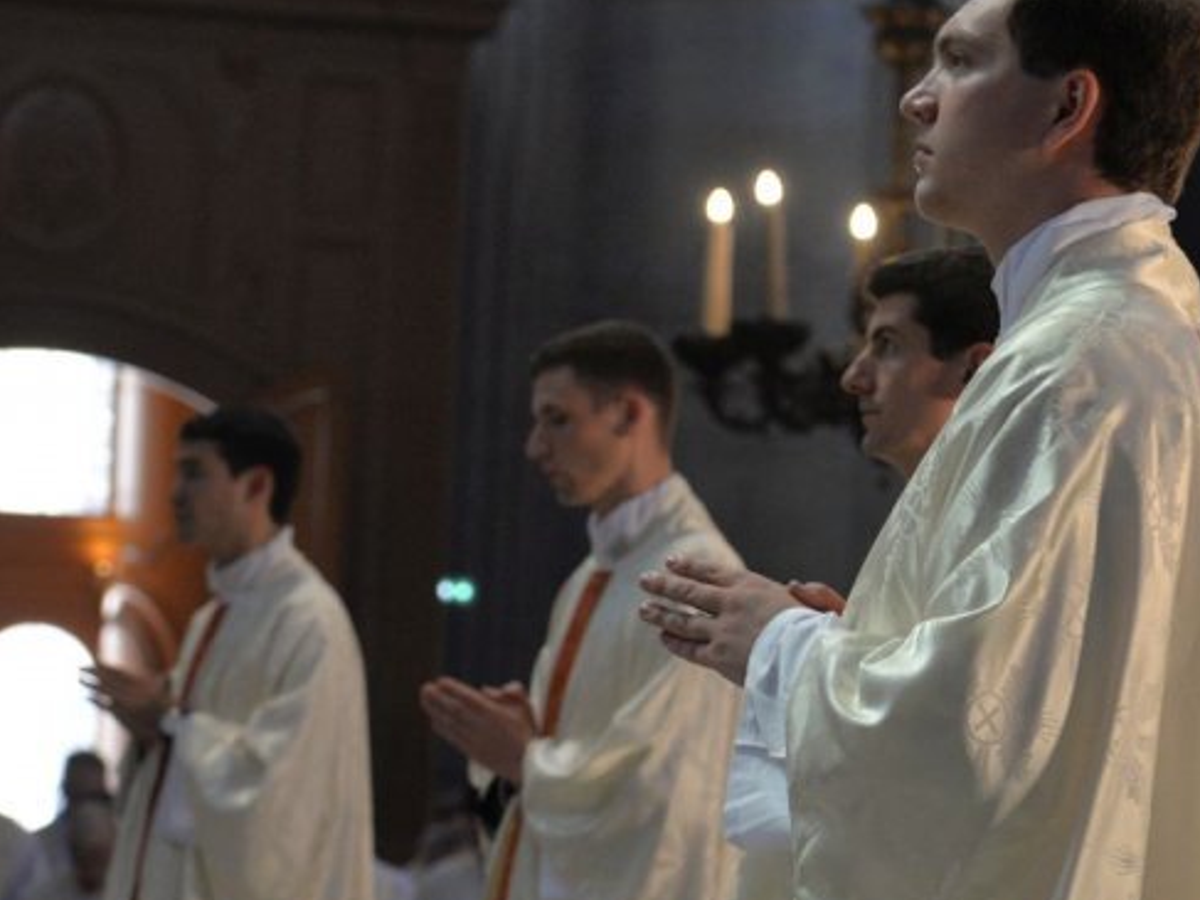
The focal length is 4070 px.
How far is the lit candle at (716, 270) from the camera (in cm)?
1080.5
